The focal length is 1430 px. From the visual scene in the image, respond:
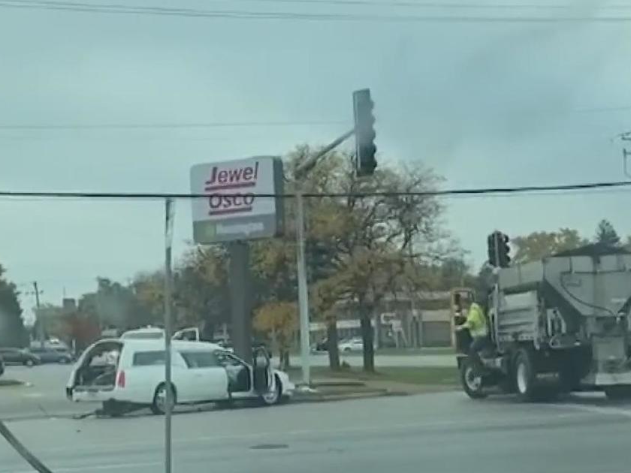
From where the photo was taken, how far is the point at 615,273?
2855 cm

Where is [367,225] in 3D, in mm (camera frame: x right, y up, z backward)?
(1712, 357, -46786)

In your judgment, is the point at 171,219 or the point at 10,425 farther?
the point at 10,425

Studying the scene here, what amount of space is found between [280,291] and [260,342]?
4.63 m

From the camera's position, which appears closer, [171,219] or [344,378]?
[171,219]

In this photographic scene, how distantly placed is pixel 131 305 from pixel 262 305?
23.0m

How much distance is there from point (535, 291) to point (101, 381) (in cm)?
988

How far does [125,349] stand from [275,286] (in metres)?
19.8

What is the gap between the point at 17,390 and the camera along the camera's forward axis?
45569 millimetres

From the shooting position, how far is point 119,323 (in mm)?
74848

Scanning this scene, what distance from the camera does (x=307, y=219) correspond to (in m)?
46.1

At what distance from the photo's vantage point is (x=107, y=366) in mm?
33269

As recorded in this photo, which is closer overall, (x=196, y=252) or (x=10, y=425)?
(x=10, y=425)

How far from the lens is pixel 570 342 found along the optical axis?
2797 centimetres

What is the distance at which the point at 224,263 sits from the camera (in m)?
54.3

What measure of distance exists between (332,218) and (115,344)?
1514 centimetres

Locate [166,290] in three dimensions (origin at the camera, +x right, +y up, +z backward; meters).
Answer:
(-1.11, -0.41, -10.61)

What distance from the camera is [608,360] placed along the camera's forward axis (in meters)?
28.0

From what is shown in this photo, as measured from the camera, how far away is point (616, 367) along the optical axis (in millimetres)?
28016

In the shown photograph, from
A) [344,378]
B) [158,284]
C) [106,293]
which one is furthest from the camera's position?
[106,293]

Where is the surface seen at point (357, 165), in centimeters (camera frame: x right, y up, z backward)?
(74, 126, -2541)

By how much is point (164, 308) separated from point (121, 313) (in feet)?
208

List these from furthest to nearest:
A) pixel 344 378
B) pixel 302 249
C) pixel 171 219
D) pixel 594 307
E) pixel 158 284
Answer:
pixel 158 284, pixel 344 378, pixel 302 249, pixel 594 307, pixel 171 219
